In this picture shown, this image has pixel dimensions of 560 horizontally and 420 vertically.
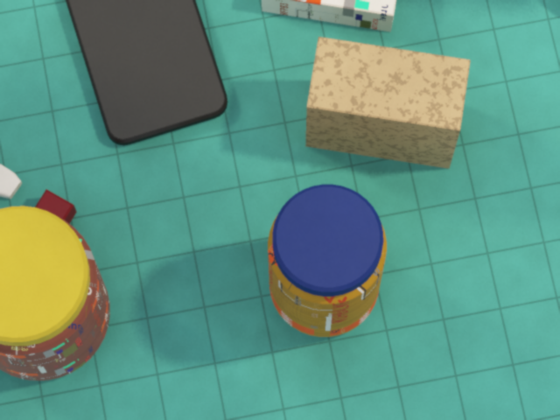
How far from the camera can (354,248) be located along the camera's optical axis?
3.356ft

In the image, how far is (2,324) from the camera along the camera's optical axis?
1.023 metres

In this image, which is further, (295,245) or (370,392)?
(370,392)

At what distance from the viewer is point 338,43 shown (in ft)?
3.581

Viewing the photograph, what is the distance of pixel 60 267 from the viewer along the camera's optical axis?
40.59 inches

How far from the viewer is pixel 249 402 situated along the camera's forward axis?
111.8 centimetres

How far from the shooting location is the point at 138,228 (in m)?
1.144

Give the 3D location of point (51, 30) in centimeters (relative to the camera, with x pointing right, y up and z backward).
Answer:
(-13.5, 10.6, -117.5)

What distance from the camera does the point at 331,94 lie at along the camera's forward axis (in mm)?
1084

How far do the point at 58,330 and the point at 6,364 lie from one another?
64mm

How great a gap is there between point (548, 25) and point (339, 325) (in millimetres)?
227

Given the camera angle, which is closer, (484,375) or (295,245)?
(295,245)

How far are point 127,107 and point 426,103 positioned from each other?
0.595 feet

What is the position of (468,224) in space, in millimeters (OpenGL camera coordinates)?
(108, -8, -1144)

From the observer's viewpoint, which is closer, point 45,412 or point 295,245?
point 295,245

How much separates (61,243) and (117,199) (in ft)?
0.388

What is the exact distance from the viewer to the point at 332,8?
115.2cm
